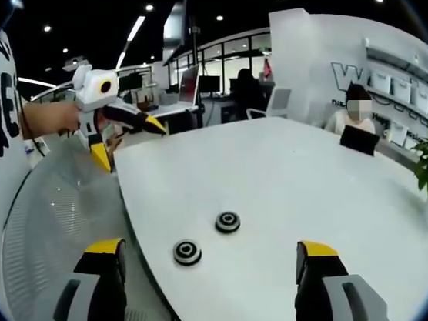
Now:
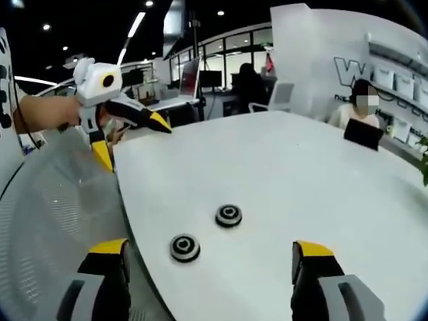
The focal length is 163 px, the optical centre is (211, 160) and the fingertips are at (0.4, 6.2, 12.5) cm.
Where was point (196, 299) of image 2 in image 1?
[199, 301]
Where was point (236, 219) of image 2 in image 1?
[235, 225]
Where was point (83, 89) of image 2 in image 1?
[82, 95]
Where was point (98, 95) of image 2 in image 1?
[96, 100]
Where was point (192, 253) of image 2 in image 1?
[195, 257]
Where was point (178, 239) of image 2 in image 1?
[180, 244]
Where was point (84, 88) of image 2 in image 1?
[82, 93]
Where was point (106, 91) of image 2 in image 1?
[104, 97]
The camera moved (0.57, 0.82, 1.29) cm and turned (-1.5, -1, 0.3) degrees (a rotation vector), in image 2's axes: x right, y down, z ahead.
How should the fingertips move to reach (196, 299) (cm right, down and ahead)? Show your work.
In image 1: (199, 301)
Lens distortion: too large to triangulate
Depth by eye: about 14.3 cm
Right of the camera: about -1.8 cm
Down from the camera: about 16.7 cm
Offset = (right, down, depth) - fingertips = (-1.8, 16.7, 14.3) - (0.4, 6.2, 12.5) = (-2.2, 10.5, 1.8) cm
Is that point where the fingertips would close? no
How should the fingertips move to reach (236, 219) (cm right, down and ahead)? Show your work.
In image 1: (235, 225)
Lens distortion: small
Corrected for the turn = (235, 225) rotated by (1.5, 1, -0.3) degrees = (238, 220)
Disparity in x = 238 - 236 = 2 px, too small to triangulate
Depth by eye: about 24.3 cm
Right of the camera: about 3.9 cm
Down from the camera: about 9.1 cm
Offset = (right, down, depth) - fingertips = (3.9, 9.1, 24.3) - (0.4, 6.2, 12.5) = (3.5, 2.9, 11.8) cm
Is that point where the fingertips would close? no
